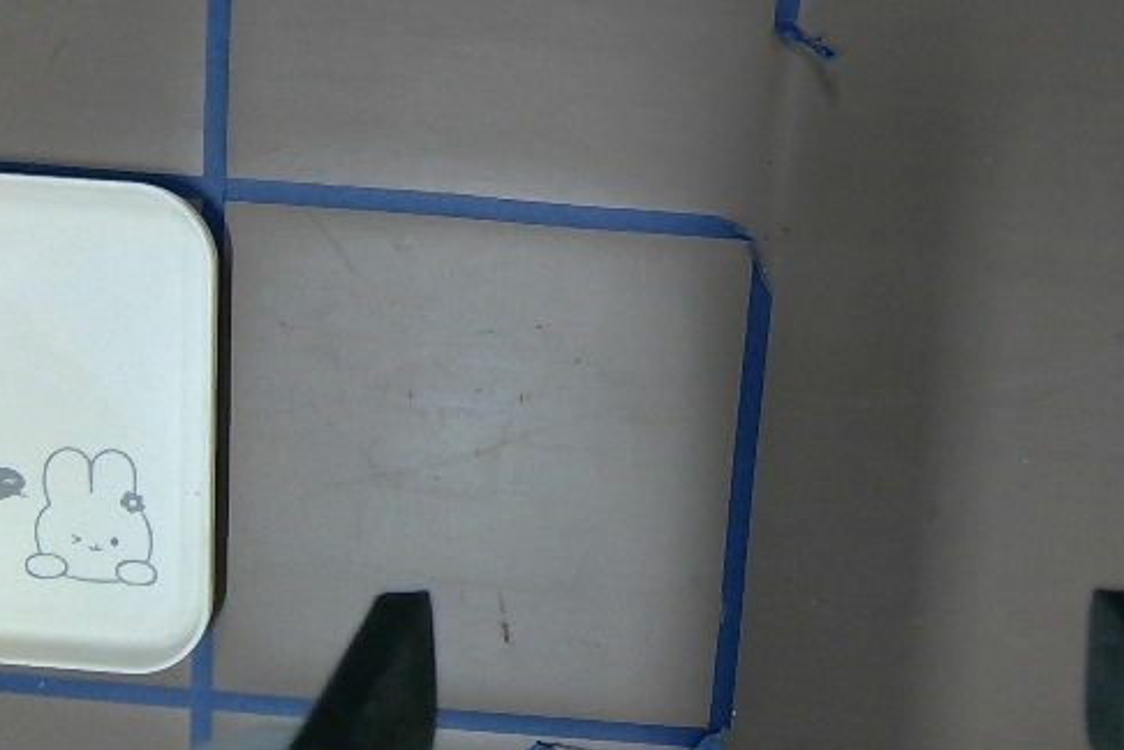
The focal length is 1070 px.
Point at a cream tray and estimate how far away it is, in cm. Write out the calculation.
Position in the image: (79, 362)
Opposite edges: (86, 170), (86, 670)
Span in the image = 670 - 170 = 500 px
Physical span ≈ 22.9 cm
Distance = focal length * physical span / span in the image = 1070 * 22.9 / 500 = 49.0 cm
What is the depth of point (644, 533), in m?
0.484
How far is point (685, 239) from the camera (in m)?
0.467
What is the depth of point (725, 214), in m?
0.465
